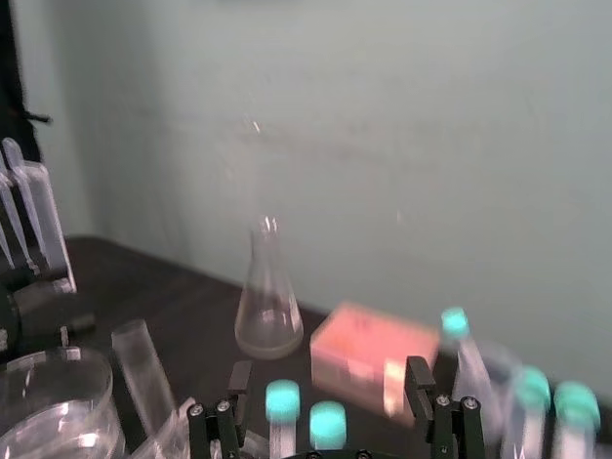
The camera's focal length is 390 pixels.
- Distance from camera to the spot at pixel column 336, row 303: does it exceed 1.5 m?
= nope
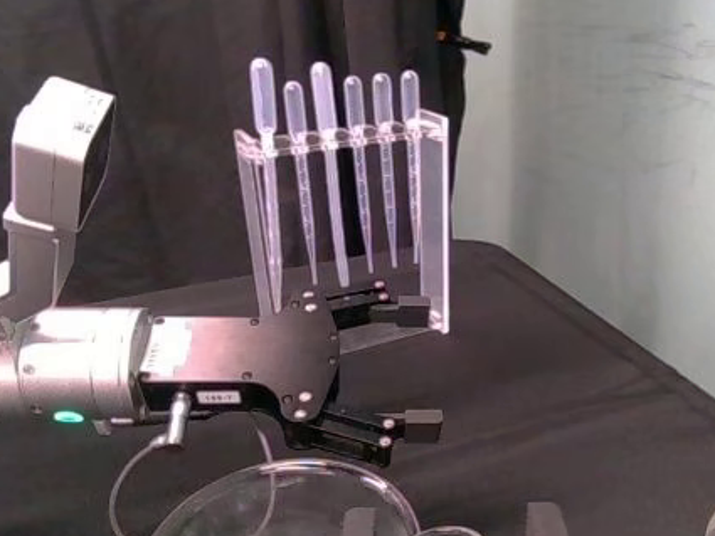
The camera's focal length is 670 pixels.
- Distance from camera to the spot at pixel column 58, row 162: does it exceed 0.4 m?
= nope
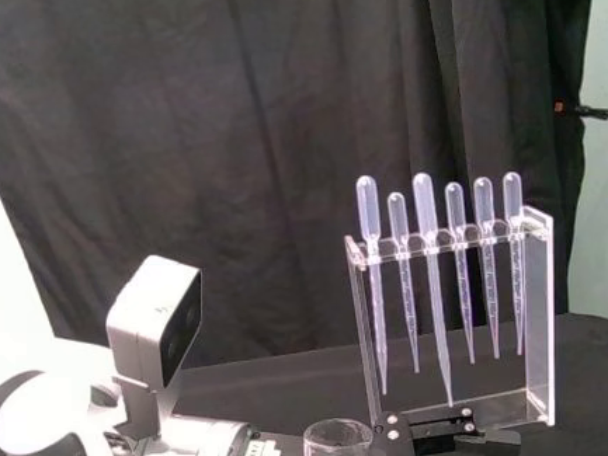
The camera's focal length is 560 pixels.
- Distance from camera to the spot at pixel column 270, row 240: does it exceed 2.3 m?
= nope
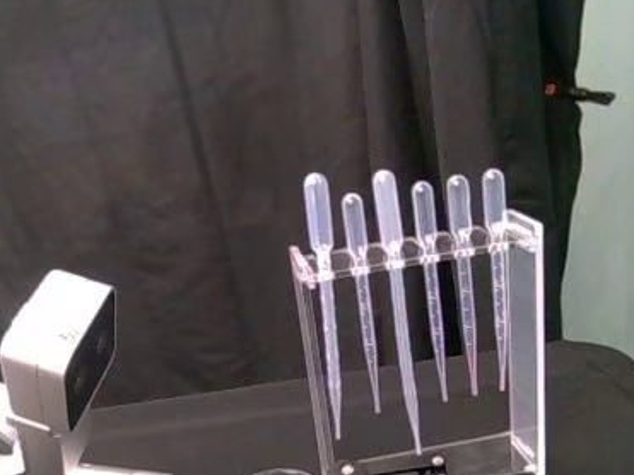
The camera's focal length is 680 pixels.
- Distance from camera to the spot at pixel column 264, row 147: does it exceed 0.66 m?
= yep
